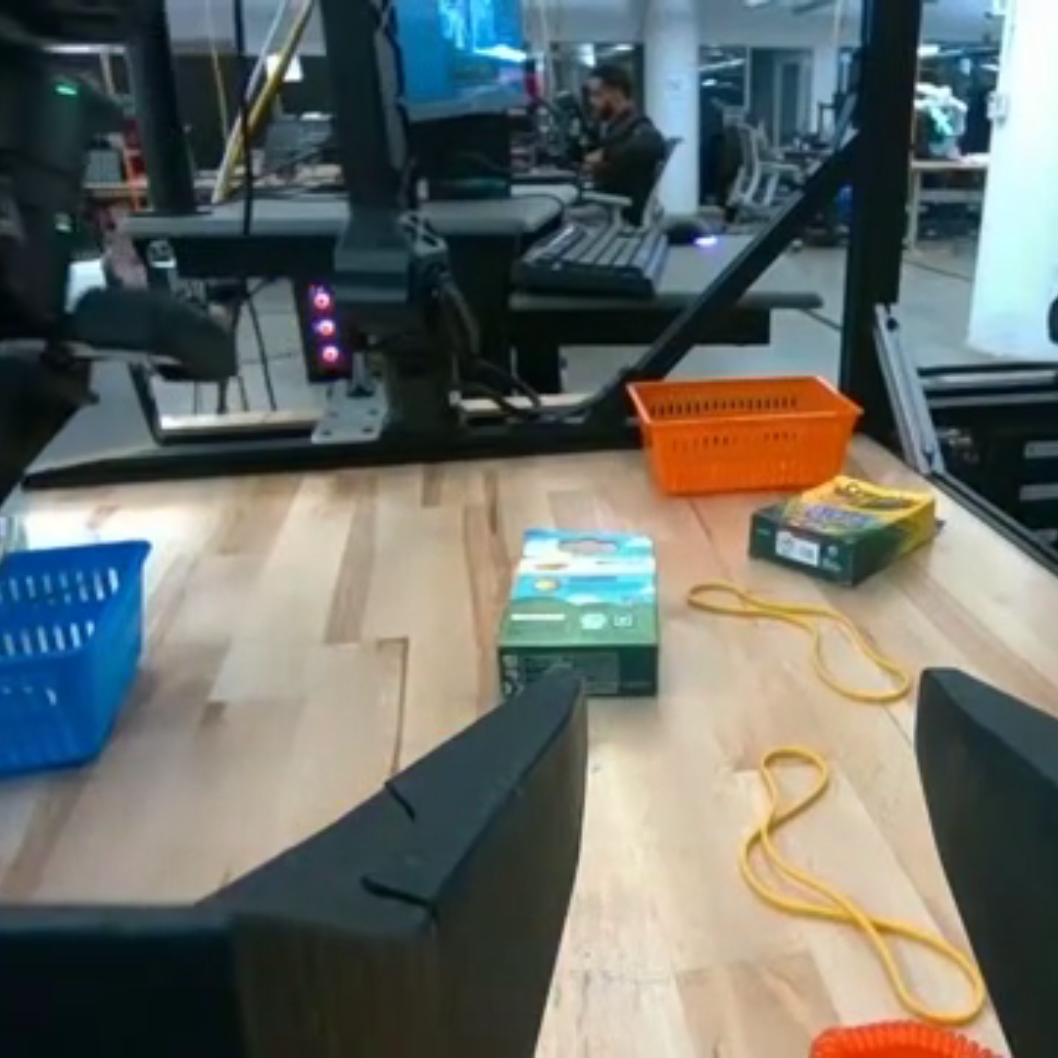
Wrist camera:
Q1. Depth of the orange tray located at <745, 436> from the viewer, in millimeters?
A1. I'd say 667 millimeters.

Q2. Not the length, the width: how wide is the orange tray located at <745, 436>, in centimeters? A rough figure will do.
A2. Around 15 centimeters, I'd say.

